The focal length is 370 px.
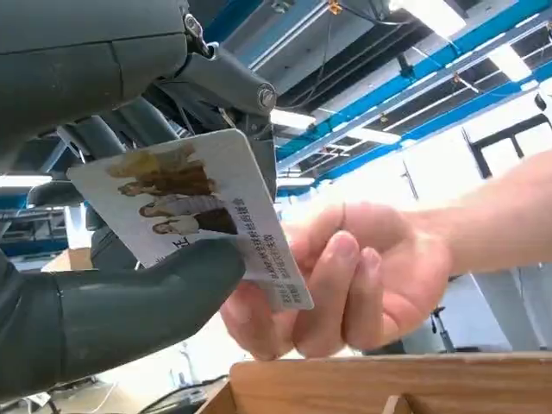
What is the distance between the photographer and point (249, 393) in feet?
0.579

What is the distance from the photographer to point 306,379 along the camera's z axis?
0.149 meters

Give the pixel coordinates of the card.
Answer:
(192, 211)

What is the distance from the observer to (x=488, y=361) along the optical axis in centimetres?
10.1

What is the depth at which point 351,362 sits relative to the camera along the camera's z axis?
133mm

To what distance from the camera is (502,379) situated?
0.098m

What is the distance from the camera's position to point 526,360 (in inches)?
3.72

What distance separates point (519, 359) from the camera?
0.096m
